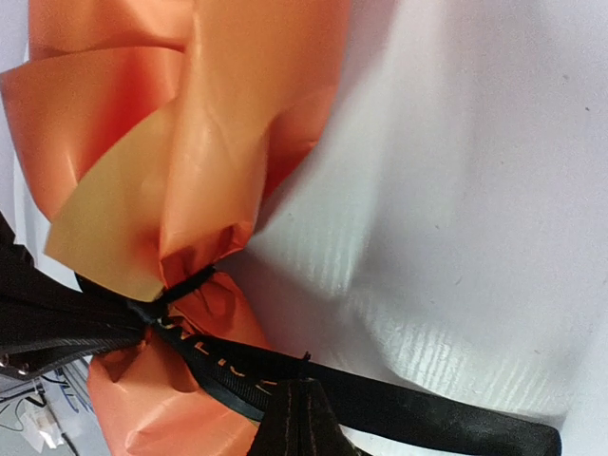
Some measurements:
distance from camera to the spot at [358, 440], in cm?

7 cm.

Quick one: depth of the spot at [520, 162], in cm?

9 cm.

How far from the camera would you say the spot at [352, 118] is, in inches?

5 in.

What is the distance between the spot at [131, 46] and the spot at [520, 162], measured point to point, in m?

0.13 m.

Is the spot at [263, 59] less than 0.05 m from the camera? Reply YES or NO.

NO.

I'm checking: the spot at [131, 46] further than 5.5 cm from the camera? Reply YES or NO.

YES.

